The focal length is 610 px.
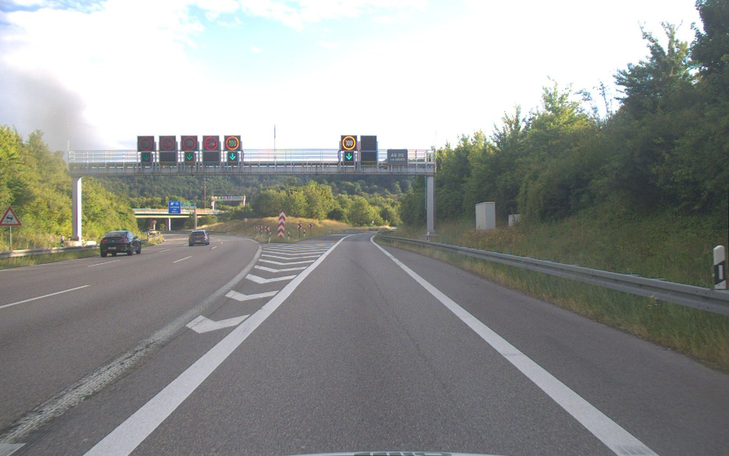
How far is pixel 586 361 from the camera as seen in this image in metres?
7.47

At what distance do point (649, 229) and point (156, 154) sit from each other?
42435 millimetres

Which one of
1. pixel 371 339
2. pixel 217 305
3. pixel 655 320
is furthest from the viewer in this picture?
pixel 217 305

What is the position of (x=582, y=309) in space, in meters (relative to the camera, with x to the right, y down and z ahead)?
(4.10, 1.58, 11.87)

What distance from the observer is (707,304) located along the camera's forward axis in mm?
8433

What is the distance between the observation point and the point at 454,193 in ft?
188

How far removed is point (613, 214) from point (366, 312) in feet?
48.5

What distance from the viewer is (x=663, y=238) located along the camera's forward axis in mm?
17792

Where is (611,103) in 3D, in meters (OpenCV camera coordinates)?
(13.03, -6.24, 33.16)

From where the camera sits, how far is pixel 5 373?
6406 mm

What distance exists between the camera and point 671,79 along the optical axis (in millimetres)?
25453

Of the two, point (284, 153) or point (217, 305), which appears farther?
point (284, 153)

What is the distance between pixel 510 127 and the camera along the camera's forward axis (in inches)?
1801

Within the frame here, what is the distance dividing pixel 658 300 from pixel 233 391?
22.4 feet

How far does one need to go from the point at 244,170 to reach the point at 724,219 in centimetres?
4137

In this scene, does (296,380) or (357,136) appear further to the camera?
(357,136)

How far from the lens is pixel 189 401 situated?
5437 mm

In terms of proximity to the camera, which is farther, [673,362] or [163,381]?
[673,362]

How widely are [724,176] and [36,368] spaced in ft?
49.8

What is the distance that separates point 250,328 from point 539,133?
33.0 metres

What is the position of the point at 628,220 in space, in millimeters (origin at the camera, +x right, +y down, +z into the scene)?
(9607, -115, 22831)

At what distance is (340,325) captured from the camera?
991cm

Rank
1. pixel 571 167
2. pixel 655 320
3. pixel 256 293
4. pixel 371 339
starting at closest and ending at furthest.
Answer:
1. pixel 371 339
2. pixel 655 320
3. pixel 256 293
4. pixel 571 167
